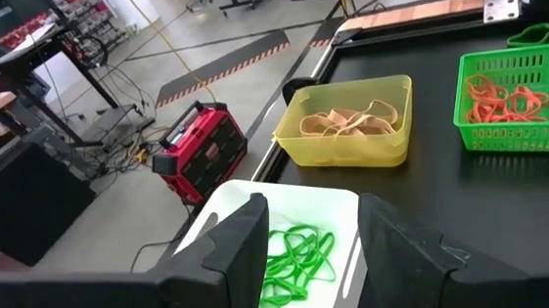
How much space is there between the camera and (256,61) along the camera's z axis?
120.60 inches

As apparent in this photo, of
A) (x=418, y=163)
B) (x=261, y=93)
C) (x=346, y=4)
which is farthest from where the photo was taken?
(x=261, y=93)

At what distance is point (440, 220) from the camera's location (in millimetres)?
346

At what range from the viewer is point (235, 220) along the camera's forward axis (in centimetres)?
8.3

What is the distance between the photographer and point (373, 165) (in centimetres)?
43.6

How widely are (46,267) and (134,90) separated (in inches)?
88.81

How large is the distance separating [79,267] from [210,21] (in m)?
3.938

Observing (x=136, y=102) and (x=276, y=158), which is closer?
(x=276, y=158)

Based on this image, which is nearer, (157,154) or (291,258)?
(291,258)

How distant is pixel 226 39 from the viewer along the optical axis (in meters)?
3.889

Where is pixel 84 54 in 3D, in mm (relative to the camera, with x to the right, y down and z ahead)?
(-1791, -944, 3027)

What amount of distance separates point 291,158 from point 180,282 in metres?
0.488

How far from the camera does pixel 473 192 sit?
35.3cm

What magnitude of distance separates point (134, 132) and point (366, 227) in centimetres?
319.8

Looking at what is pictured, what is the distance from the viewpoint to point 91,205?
7.857ft

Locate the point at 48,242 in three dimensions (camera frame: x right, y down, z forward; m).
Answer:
(-1.546, 0.603, 2.210)

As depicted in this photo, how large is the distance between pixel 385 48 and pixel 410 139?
28.1cm

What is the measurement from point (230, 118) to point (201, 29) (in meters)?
3.281

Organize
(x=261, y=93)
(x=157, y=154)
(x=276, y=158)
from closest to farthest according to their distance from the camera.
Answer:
(x=276, y=158)
(x=157, y=154)
(x=261, y=93)

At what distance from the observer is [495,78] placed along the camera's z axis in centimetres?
43.4

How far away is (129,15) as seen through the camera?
500.3 cm

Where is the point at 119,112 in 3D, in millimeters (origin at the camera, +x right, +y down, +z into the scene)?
(-1553, -414, 3231)

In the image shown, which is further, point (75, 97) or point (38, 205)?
point (75, 97)
